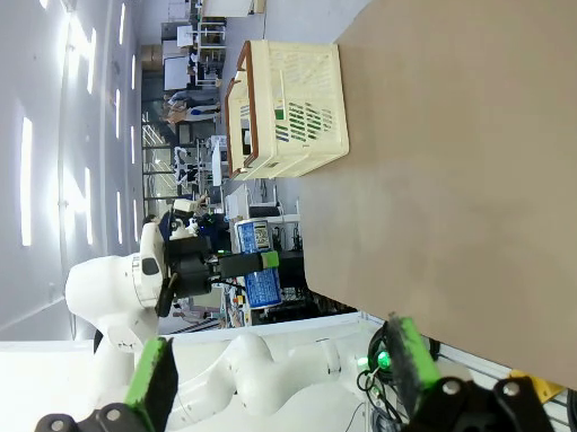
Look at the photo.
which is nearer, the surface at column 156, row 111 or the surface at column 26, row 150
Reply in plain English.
Looks like the surface at column 26, row 150.
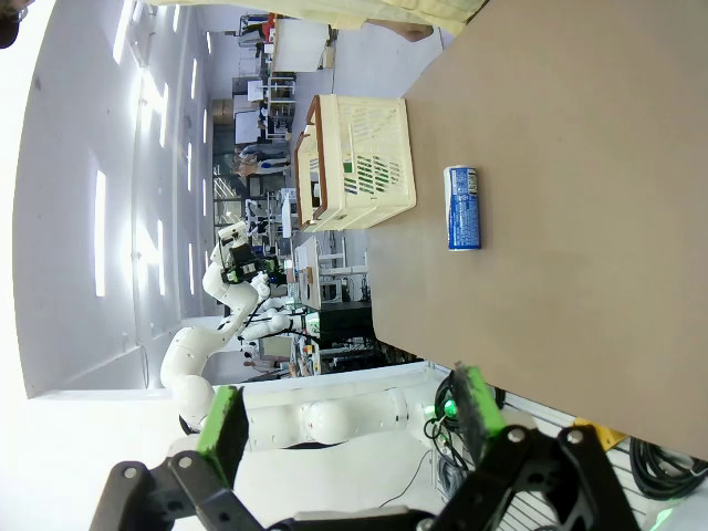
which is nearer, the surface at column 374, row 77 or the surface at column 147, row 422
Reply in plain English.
Looks like the surface at column 147, row 422.
